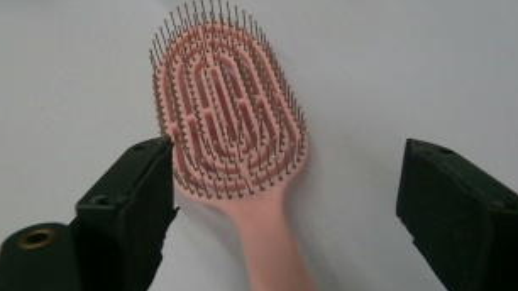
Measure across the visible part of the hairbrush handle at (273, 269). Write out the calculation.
Actual span ≈ 2.2 cm
Endpoints: (248, 278), (302, 261)
Span in the image = sqrt((302 - 248)^2 + (278 - 261)^2) = 57 px
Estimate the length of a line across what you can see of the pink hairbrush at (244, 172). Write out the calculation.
Actual span ≈ 6.4 cm
Endpoints: (181, 192), (307, 154)
Span in the image = sqrt((307 - 181)^2 + (192 - 154)^2) = 132 px
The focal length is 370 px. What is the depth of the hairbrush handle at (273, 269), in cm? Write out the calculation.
Distance = focal length * actual span / span in the image = 370 * 2.2 / 57 = 14.3 cm
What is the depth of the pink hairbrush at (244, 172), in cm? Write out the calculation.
Distance = focal length * actual span / span in the image = 370 * 6.4 / 132 = 17.9 cm
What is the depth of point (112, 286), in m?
0.070
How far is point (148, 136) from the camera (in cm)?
20.7
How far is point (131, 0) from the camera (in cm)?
27.9
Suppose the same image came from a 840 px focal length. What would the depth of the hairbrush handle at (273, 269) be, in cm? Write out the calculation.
Distance = focal length * actual span / span in the image = 840 * 2.2 / 57 = 32.4 cm
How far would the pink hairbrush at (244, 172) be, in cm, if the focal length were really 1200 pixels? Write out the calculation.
Distance = focal length * actual span / span in the image = 1200 * 6.4 / 132 = 58.2 cm
